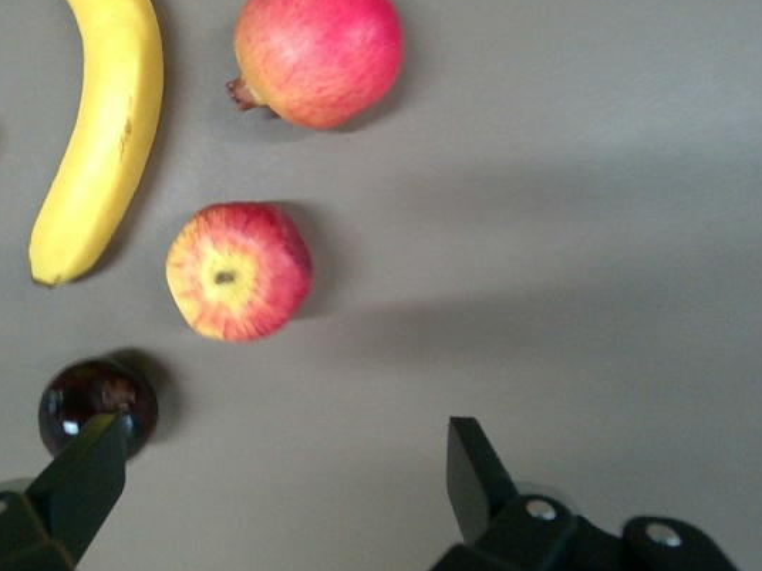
Of the small dark fruit at (90, 388) and the evenly pinkish-red round fruit at (317, 33), the one sitting further away is the small dark fruit.
From the lens, the yellow banana is about 11.1 in away.
The real-world width of the apple at (238, 262) is close to 2.6 in.
